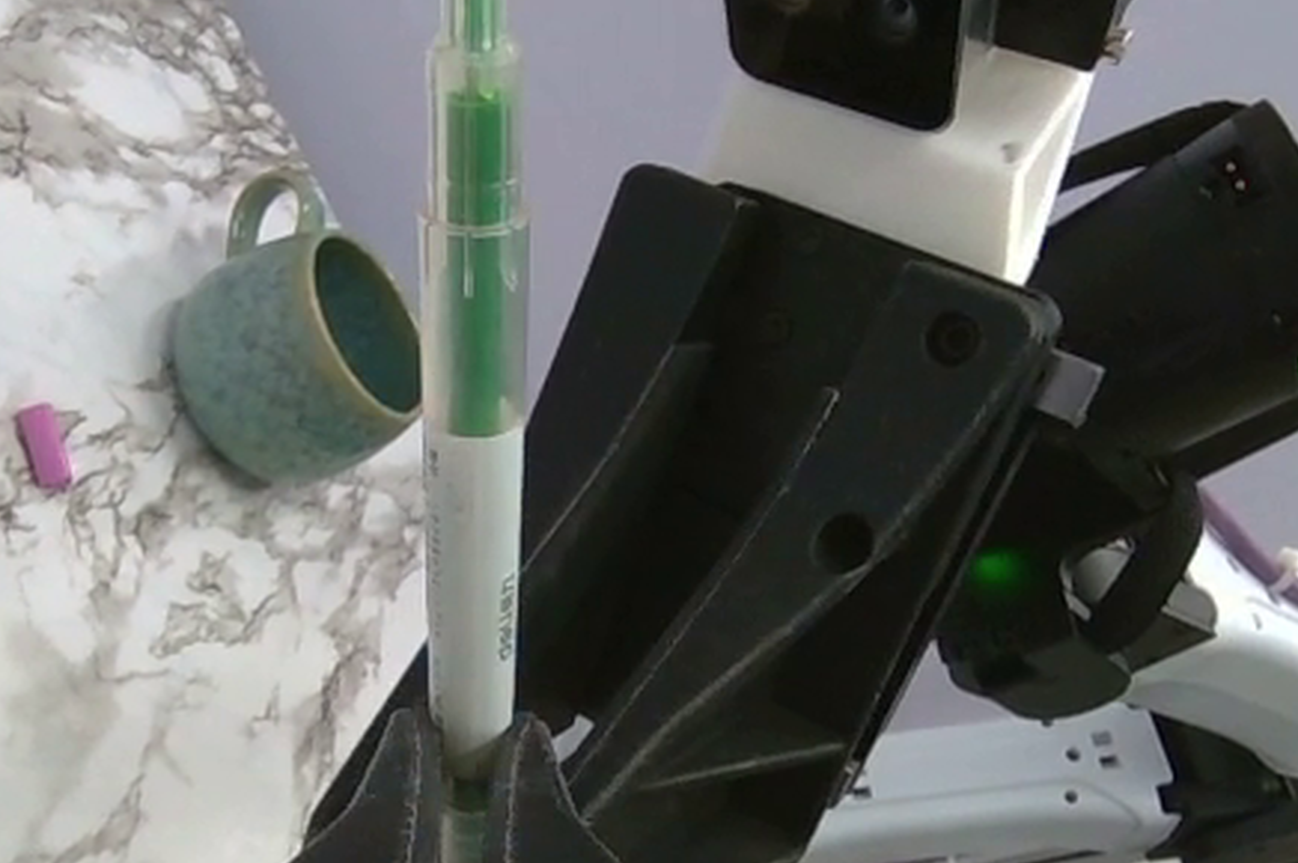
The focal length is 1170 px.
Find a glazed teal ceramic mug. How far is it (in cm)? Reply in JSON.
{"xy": [296, 343], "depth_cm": 48.4}
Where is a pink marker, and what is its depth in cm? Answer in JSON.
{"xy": [37, 421], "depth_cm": 43.5}
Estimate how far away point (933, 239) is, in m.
0.179
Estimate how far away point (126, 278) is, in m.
0.517
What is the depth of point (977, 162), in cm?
17.2
